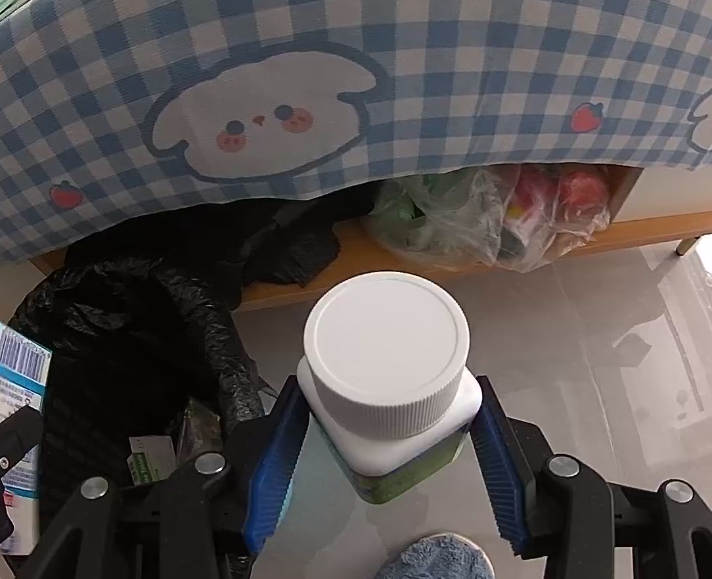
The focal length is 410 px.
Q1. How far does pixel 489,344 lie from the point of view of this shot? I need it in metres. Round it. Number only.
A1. 0.49

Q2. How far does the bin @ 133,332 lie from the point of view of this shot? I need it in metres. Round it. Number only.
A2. 0.33

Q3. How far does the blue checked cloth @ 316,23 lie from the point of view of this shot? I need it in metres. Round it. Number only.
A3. 0.15

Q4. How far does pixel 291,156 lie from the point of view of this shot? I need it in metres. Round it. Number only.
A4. 0.21

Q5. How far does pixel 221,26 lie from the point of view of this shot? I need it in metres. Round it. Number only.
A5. 0.14

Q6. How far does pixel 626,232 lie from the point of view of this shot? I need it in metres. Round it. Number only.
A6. 0.36

